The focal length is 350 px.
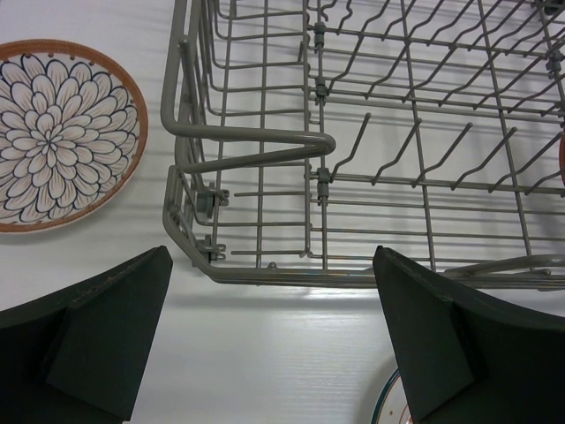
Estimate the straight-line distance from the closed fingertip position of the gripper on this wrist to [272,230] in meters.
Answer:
0.206

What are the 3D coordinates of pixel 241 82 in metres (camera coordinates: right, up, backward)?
(-0.052, 0.154, -0.408)

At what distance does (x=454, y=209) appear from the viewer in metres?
0.390

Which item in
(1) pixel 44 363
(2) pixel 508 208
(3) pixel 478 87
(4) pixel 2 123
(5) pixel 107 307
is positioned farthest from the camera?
(3) pixel 478 87

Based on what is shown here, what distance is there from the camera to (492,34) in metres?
0.476

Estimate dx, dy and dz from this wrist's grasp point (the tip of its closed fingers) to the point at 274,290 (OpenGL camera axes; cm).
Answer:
(-0.4, -5.8, -19.4)

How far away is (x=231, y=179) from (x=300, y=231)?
3.61 inches

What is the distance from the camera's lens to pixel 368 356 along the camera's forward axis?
13.20 inches

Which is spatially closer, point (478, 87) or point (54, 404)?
point (54, 404)

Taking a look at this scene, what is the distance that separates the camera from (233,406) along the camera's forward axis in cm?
30.8

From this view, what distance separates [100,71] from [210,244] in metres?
0.226

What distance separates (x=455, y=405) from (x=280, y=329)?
0.265 m

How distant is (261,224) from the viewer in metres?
0.355

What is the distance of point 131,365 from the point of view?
0.111m

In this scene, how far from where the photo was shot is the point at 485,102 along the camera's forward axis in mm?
444

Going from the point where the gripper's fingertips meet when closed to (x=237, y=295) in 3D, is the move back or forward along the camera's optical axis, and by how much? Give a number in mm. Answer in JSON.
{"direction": "forward", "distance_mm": 188}

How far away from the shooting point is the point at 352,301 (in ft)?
1.146

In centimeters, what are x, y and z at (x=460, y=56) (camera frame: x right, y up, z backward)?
(23.4, 20.9, -45.9)

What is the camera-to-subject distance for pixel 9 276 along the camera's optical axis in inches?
12.46

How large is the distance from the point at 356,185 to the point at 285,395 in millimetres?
222

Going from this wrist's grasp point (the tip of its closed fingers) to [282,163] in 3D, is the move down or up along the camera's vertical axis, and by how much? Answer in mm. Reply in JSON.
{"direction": "up", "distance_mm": 71}

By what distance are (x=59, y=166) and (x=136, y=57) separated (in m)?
0.154

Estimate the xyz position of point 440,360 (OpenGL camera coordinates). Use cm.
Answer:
(3.9, -3.7, -8.5)

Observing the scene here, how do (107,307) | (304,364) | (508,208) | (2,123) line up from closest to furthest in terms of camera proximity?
(107,307) < (304,364) < (2,123) < (508,208)

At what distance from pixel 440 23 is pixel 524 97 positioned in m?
0.150

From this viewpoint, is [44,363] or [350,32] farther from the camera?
[350,32]

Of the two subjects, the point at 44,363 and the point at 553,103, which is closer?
the point at 44,363
